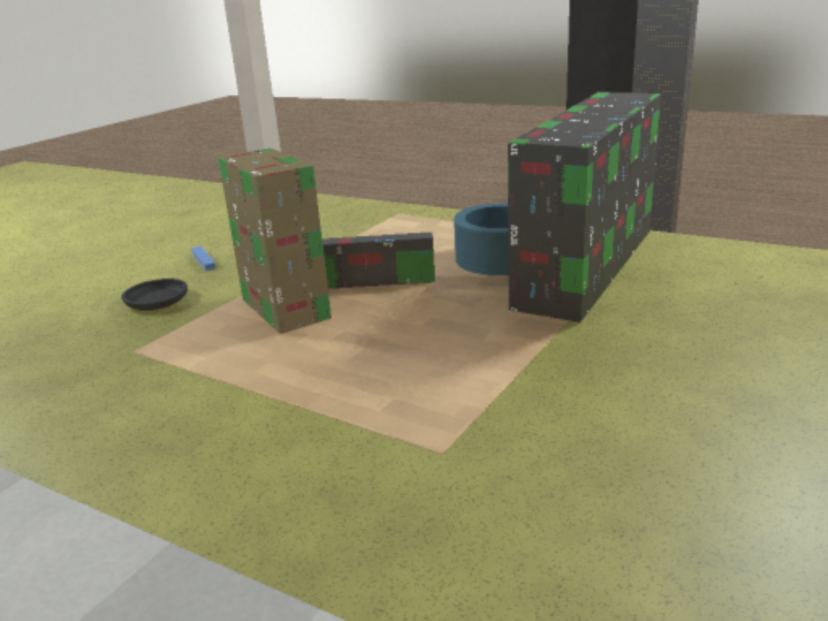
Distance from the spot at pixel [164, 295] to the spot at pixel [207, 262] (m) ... 0.08 m
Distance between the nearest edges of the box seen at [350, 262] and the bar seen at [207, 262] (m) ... 0.14 m
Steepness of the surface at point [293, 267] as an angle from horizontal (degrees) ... 90 deg
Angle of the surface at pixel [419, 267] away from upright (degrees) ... 0 deg
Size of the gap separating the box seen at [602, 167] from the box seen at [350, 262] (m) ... 0.10 m
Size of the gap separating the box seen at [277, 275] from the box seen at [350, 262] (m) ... 0.02 m
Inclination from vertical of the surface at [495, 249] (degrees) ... 0 deg
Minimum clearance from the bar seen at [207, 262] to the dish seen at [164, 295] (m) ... 0.05 m
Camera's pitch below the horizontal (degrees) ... 25 deg
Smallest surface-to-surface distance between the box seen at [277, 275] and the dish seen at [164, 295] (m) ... 0.06 m
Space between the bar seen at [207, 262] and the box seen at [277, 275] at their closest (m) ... 0.11 m
